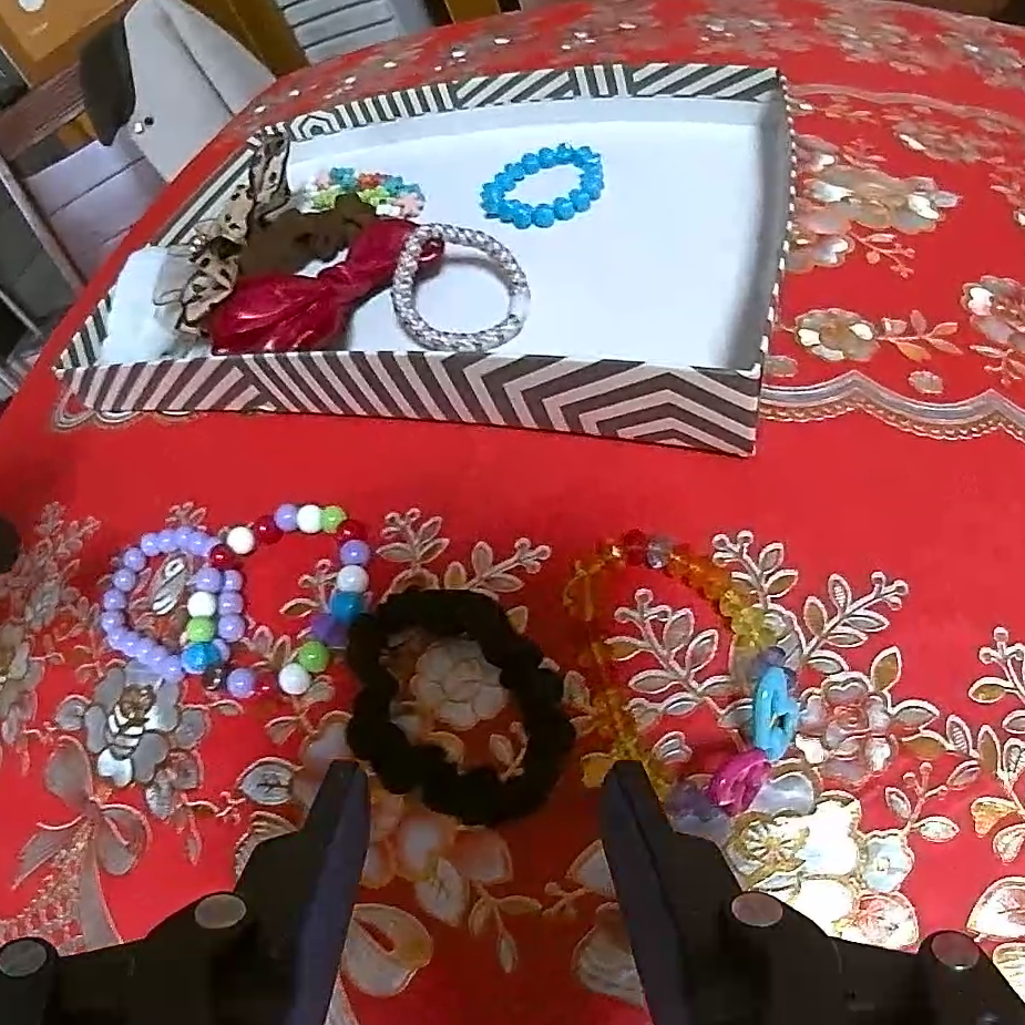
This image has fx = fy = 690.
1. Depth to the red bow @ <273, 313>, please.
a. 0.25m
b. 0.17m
a.
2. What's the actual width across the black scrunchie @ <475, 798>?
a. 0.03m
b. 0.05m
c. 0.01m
b.
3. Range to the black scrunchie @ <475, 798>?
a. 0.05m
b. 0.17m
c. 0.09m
b.
